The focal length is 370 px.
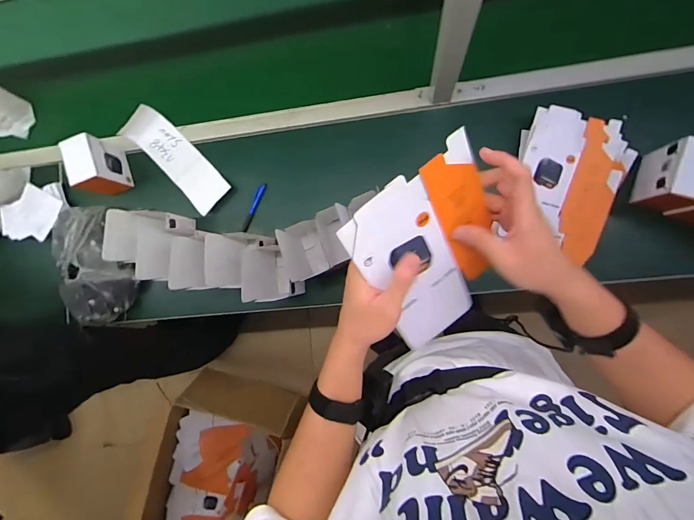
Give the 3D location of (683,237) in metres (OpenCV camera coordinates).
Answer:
(0.684, -0.047, 0.747)

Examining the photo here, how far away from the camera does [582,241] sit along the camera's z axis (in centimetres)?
67.7

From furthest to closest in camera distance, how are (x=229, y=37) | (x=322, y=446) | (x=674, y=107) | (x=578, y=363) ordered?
(x=229, y=37) > (x=674, y=107) > (x=578, y=363) > (x=322, y=446)

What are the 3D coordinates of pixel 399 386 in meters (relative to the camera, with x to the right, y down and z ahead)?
(0.069, 0.166, 0.489)

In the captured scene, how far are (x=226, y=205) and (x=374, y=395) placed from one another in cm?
56.7

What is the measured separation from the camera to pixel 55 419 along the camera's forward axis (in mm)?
1582

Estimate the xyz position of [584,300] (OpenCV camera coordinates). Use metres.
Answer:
(0.250, 0.043, 0.389)

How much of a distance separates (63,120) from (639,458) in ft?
4.389

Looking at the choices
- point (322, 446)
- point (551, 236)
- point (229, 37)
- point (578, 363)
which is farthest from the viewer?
point (229, 37)

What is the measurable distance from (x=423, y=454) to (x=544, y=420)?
113 mm

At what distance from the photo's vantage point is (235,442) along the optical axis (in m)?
1.319

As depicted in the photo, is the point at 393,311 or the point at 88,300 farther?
the point at 88,300

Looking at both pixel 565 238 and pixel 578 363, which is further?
pixel 565 238

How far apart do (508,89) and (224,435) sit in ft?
4.451

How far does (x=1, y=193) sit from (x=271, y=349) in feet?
3.325

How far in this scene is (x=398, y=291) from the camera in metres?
0.368

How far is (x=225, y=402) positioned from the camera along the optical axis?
127.2 cm

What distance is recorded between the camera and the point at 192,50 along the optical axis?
0.983 m

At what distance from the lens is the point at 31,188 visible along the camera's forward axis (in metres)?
0.843

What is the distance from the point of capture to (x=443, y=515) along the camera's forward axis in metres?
0.274

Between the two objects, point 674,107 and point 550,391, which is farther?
point 674,107

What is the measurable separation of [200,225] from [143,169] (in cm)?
33.0

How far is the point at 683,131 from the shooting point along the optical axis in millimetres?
772
